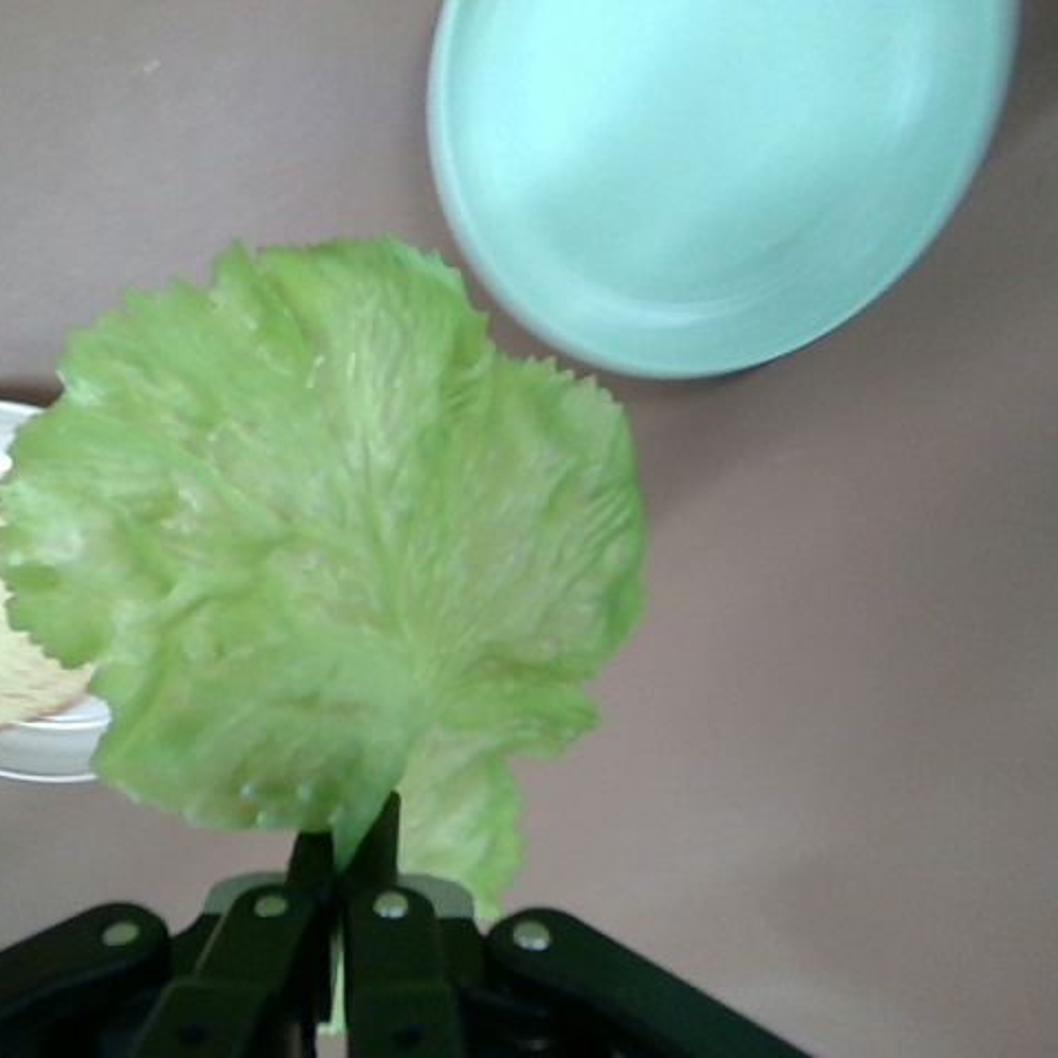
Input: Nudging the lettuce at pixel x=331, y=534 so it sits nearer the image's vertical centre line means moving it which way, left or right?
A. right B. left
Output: A.
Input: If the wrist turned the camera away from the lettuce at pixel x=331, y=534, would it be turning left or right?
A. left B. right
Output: B.
